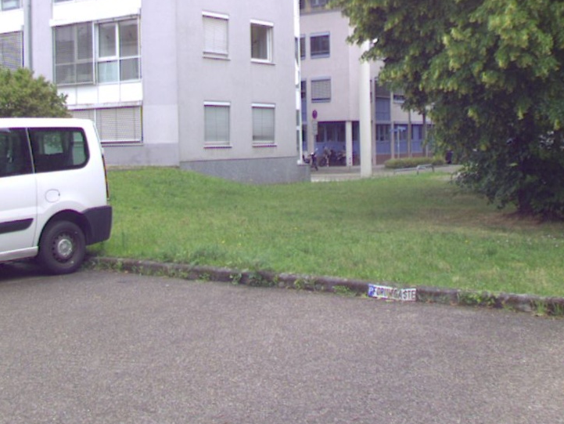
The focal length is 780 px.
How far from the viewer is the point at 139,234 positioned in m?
12.8

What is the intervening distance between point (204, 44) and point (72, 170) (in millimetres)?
17850

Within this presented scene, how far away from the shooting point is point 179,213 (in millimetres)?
16181

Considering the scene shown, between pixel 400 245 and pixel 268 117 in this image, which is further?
pixel 268 117

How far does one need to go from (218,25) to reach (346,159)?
26860mm

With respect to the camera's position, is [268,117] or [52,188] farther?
[268,117]

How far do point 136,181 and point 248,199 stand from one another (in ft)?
10.0

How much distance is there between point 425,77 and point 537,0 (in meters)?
2.19

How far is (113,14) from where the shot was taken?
87.4 feet

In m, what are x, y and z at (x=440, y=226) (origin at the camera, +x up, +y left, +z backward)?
(-0.23, -2.64, -13.28)

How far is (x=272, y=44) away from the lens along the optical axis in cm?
2975

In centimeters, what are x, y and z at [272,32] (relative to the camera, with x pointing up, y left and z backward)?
(673, 38, -2968)

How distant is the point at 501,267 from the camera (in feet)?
28.2

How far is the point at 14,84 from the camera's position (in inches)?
950

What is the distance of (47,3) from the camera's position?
2848 centimetres

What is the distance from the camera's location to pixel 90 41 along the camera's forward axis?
27413 mm

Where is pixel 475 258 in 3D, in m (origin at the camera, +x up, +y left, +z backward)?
(-0.50, -2.25, -9.28)

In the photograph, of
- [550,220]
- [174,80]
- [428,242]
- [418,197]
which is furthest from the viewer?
[174,80]

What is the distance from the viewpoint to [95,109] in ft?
90.0

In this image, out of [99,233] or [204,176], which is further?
[204,176]

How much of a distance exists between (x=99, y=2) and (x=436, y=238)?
19.6 meters

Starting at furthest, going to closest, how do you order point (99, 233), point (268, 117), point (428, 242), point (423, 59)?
point (268, 117), point (423, 59), point (428, 242), point (99, 233)

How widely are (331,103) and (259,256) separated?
45.3 m
